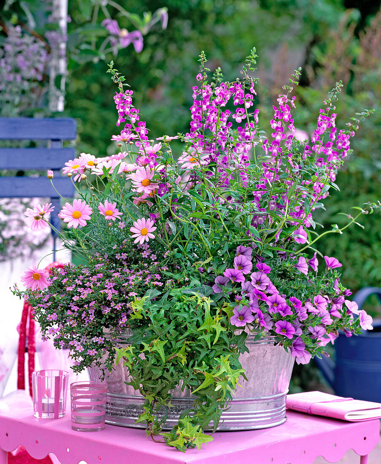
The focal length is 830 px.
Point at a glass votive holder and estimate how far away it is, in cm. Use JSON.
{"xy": [49, 393], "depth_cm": 153.4}
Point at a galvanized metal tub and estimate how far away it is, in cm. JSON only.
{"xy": [244, 402], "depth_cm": 146.3}
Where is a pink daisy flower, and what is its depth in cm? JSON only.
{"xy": [75, 213], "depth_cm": 145.4}
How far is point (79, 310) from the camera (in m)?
1.438
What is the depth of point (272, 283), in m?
1.438
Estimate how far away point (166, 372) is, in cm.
135.6
